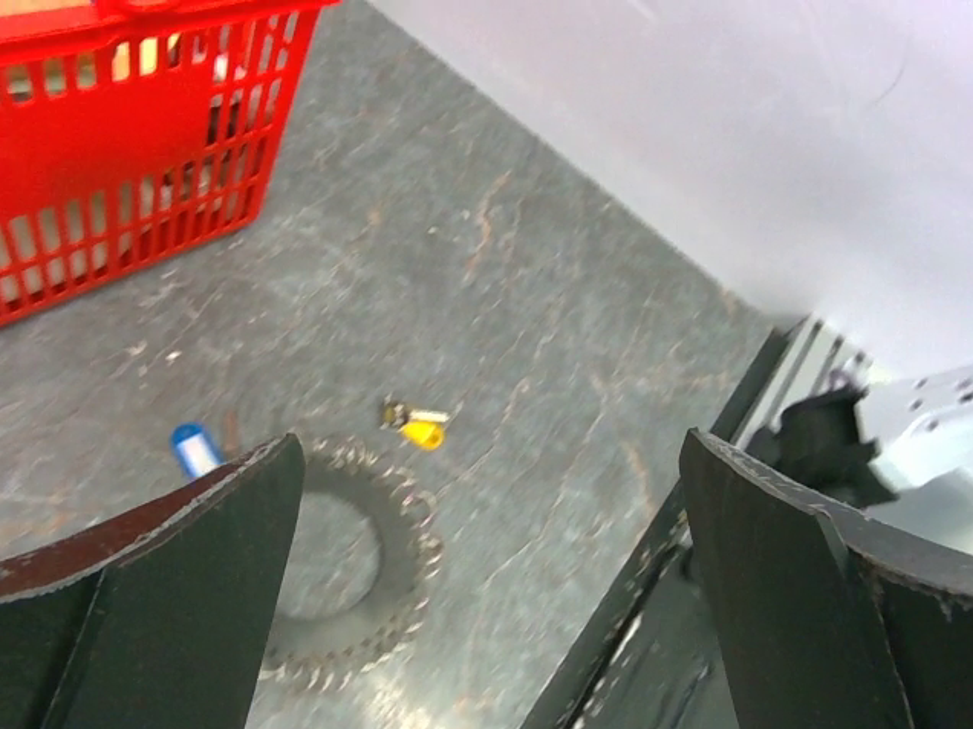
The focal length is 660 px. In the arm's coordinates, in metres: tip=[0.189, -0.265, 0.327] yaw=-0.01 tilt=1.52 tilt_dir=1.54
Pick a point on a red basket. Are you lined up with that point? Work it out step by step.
Red basket: at (58, 133)
Spot straight below the gripper: (328, 699)
Offset right in the picture ≈ -0.197 m
Offset up in the picture ≈ 0.236 m
Picture right, in the arm's axes = (cos(yaw), sin(yaw)) = (cos(-0.01), sin(-0.01)) = (1.000, -0.010)
Picture up, in the arm's axes = (-sin(yaw), cos(yaw)) = (0.010, 1.000)
Move = offset right × picture right + offset up × picture up = -0.197 × (1.000, -0.010) + 0.236 × (0.010, 1.000) = (-0.195, 0.238) m
Goal = tip + move = (0.189, -0.265) + (-0.195, 0.238) = (-0.006, -0.027) m
Length of the move = √((-0.195)² + 0.238²) = 0.308 m
Lined up (within 0.02 m)? 0.308 ≥ 0.02, so no
